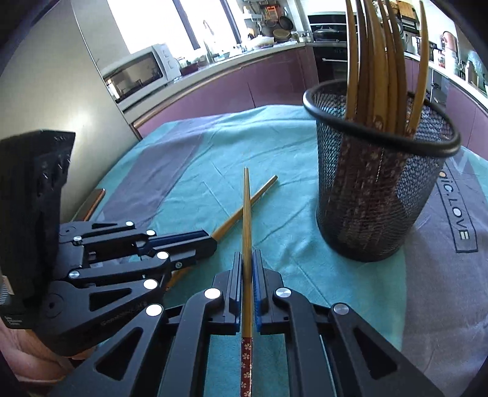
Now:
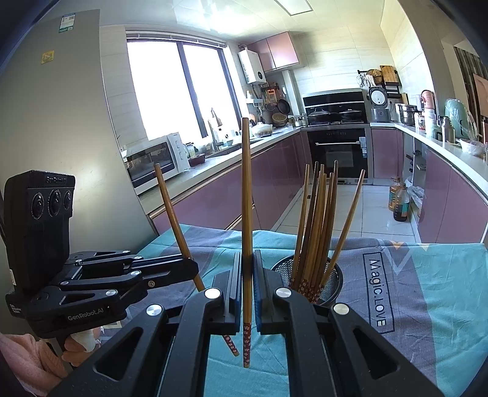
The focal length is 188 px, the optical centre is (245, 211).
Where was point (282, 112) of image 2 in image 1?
[285, 29]
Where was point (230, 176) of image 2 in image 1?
[228, 79]
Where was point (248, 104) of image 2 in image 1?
[245, 20]
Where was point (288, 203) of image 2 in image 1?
hidden
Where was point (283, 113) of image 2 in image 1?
[285, 29]
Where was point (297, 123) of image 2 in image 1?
[302, 39]
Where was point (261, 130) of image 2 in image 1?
[261, 42]
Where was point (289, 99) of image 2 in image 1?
[292, 16]
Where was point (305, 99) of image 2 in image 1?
[310, 17]
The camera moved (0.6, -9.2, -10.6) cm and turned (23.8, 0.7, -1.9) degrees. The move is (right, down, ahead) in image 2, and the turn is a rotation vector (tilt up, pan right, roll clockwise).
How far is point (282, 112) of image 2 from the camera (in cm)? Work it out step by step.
Match in image 1: (285, 29)
Lens distortion: too large to triangulate
Depth ≈ 238.0 cm
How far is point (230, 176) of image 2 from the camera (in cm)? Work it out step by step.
Match in image 1: (228, 79)
Lens distortion: too large to triangulate
Depth ≈ 104.8 cm
